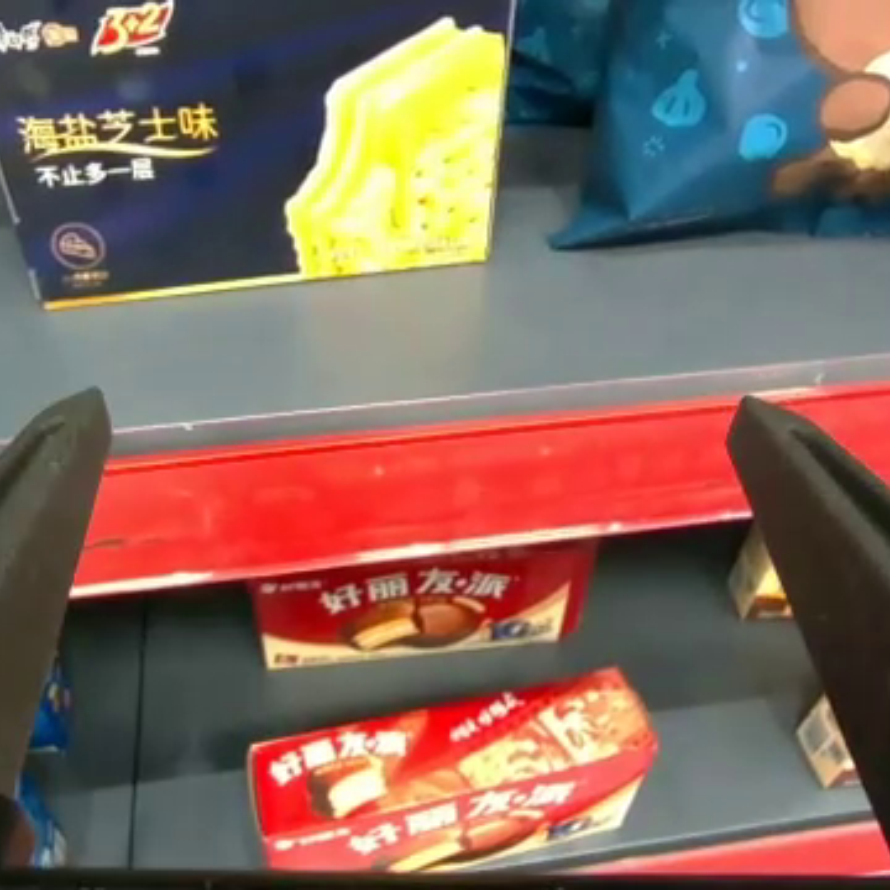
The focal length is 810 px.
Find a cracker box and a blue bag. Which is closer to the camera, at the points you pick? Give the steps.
Cracker box: at (433, 789), depth ≈ 46.3 cm
Blue bag: at (807, 114), depth ≈ 26.4 cm
Depths: 26.4 < 46.3
Closer to the camera: blue bag
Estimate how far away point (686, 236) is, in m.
0.32
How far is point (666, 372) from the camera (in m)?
0.25
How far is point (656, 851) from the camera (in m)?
0.55
